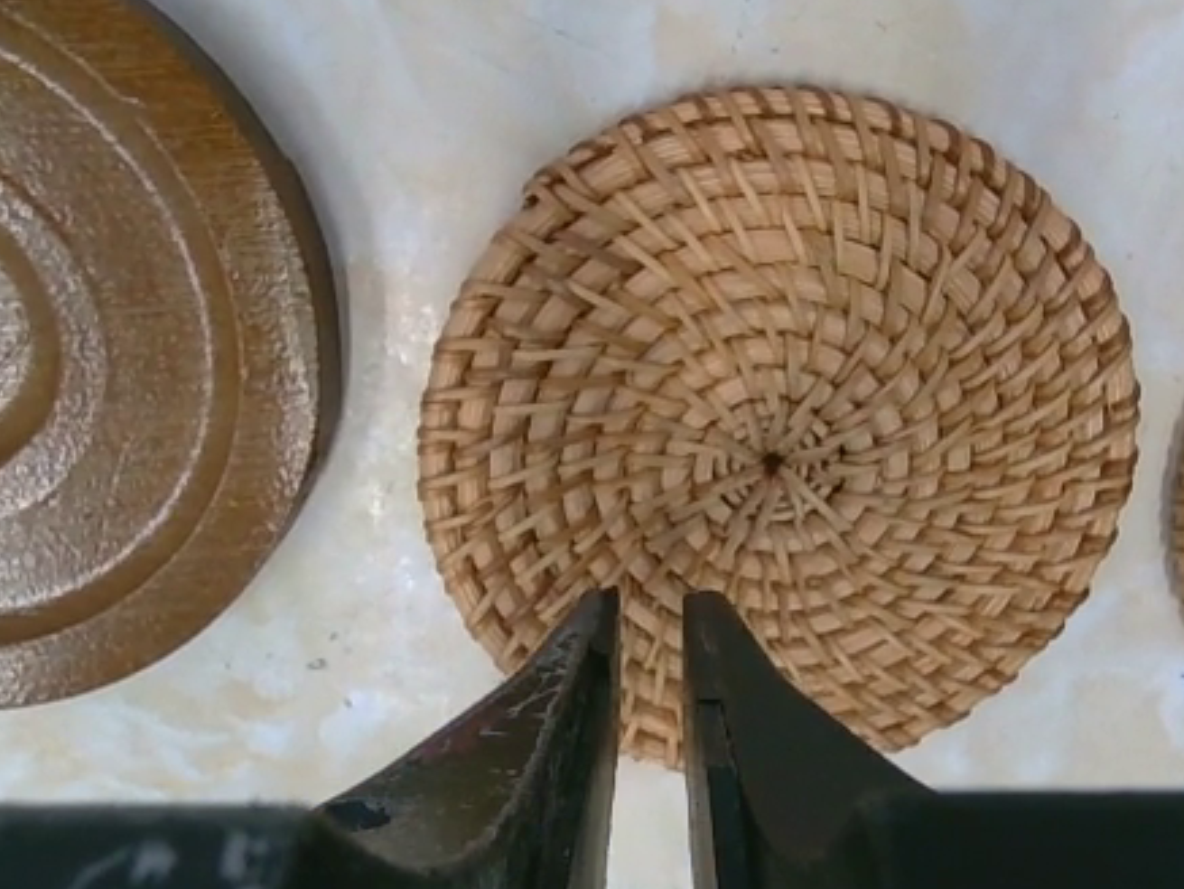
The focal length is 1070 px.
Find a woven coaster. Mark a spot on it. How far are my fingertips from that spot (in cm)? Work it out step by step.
Where the fingertips would meet: pixel (650, 608), depth ≈ 14.9 cm
Woven coaster: pixel (781, 353), depth ≈ 15.2 cm
Forward = object depth - fingertip depth = 15.2 - 14.9 = 0.3 cm
Right of the fingertips ≈ 1.9 cm
Down from the fingertips ≈ -3.6 cm
Total distance = sqrt(forward^2 + right^2 + down^2) = sqrt(0.3^2 + 1.9^2 + (-3.6)^2) = 4.1 cm
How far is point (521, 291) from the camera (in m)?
0.147
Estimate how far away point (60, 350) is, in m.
0.142
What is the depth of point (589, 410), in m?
0.153
